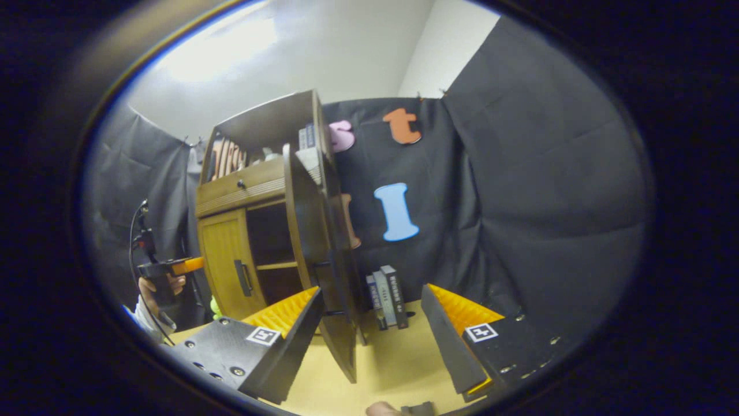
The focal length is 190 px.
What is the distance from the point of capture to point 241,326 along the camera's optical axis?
61 mm

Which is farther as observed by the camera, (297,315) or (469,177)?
(469,177)

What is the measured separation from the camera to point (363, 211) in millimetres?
903

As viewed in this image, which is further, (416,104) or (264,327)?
(416,104)

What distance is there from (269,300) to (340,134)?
1.03m

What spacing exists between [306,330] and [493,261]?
1.00m

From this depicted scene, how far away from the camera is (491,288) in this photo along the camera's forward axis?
0.79 m

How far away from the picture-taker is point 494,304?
742mm

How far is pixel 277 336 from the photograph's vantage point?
62mm

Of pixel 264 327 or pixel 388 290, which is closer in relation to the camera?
pixel 264 327

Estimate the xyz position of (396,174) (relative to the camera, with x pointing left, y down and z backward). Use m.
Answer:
(-0.134, -0.223, -0.940)

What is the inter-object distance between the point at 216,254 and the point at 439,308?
0.72 meters

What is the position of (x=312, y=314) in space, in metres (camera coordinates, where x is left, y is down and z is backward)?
(0.042, 0.083, -0.110)

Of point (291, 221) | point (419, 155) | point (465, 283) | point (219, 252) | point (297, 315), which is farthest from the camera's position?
point (419, 155)

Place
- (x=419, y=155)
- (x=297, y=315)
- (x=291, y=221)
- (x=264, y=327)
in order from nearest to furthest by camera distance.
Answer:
(x=264, y=327)
(x=297, y=315)
(x=291, y=221)
(x=419, y=155)

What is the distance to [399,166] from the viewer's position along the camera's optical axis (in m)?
0.96

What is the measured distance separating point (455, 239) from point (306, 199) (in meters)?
0.81

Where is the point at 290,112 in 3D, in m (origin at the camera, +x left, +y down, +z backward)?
(0.420, -0.596, -0.774)

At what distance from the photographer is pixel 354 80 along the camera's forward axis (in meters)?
1.88

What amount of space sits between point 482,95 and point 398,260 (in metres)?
1.10

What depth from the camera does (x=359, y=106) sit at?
3.462 ft

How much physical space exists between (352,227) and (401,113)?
0.87 meters

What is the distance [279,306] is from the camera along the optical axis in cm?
10.3
